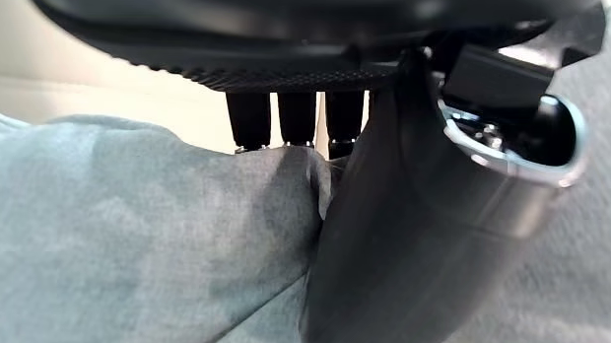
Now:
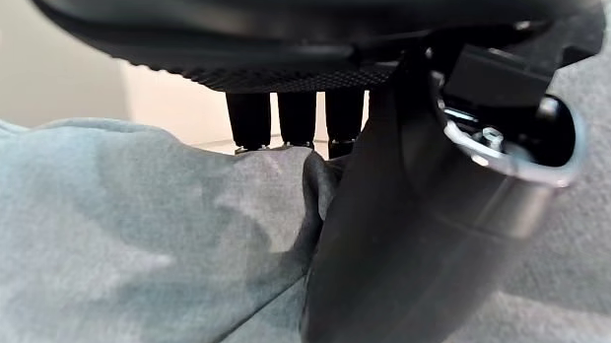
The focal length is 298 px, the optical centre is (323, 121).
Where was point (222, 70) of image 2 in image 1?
on the gripper
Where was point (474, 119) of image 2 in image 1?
on the gripper
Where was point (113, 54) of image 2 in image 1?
on the gripper
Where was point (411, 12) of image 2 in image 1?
on the gripper
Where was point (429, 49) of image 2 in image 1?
on the gripper
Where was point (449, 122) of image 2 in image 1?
on the gripper
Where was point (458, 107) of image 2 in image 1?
on the gripper
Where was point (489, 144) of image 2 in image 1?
on the gripper
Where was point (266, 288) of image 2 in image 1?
moved
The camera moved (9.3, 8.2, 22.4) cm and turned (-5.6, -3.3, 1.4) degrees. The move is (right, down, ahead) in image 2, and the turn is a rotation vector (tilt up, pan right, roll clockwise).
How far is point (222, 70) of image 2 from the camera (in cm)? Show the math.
Match in image 1: it moves with the camera, so can't triangulate
Depth by eye ~ 6.9 cm
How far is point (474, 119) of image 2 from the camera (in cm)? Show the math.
Match in image 1: it moves with the camera, so can't triangulate
Depth by eye ~ 6.1 cm
